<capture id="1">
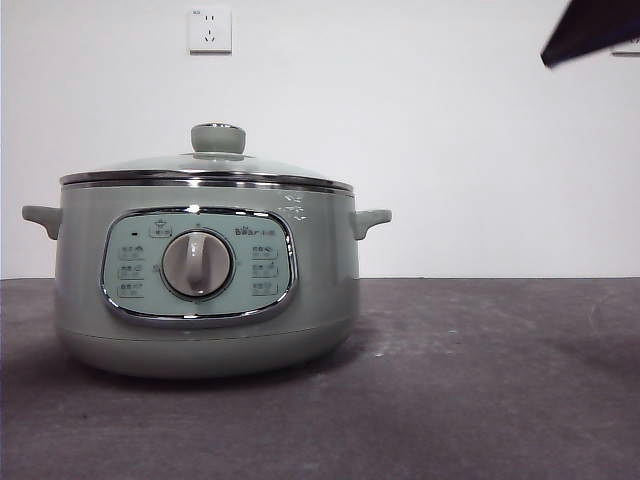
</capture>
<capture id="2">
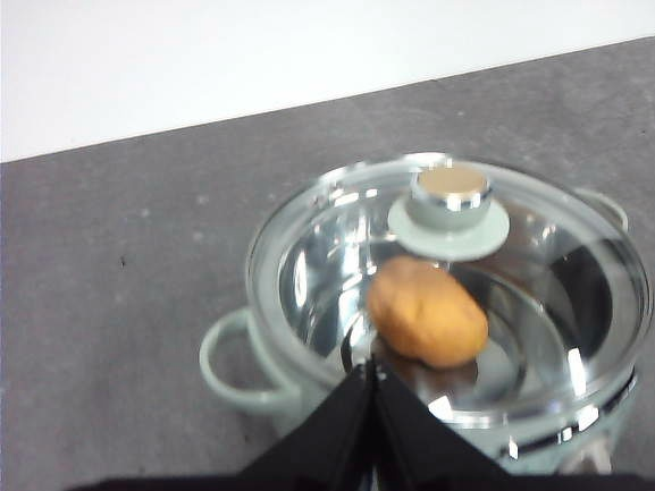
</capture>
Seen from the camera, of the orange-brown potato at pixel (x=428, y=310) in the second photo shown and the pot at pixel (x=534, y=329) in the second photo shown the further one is the pot.
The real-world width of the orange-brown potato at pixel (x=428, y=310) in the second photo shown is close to 8 centimetres.
